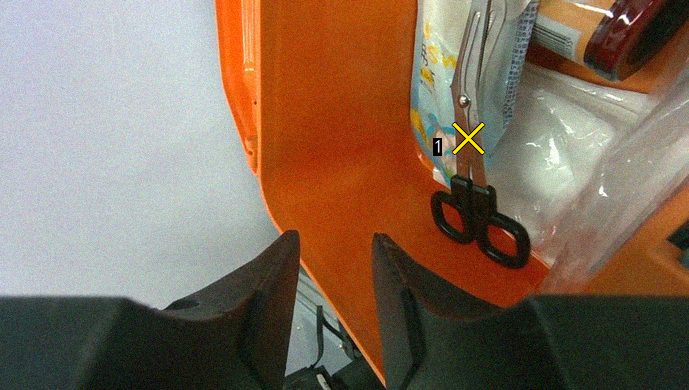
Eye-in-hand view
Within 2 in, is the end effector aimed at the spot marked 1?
no

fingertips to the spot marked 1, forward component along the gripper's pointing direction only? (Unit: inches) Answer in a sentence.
Projected onto the approach axis, the distance from the fingertips to the spot marked 1 comes to 1.8 in.

